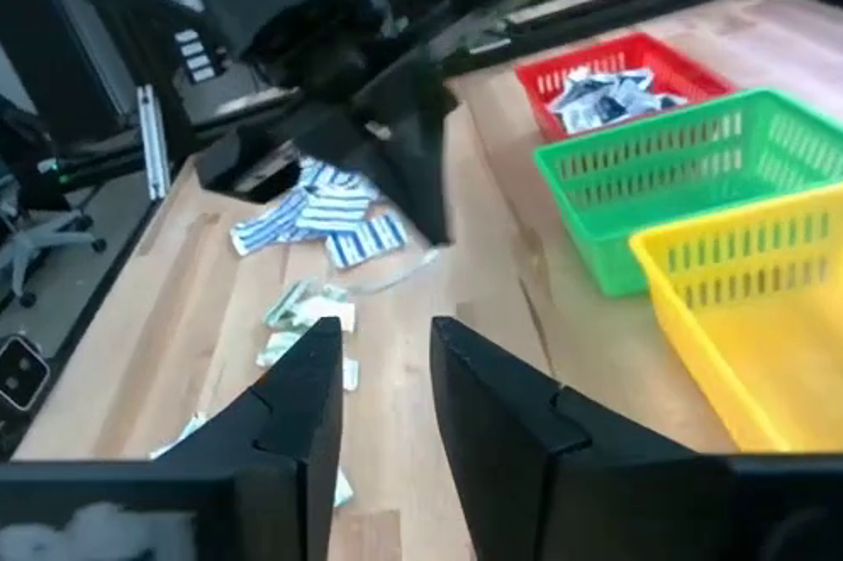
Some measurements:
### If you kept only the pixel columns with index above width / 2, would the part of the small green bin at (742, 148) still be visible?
yes

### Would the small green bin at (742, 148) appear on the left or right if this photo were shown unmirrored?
right

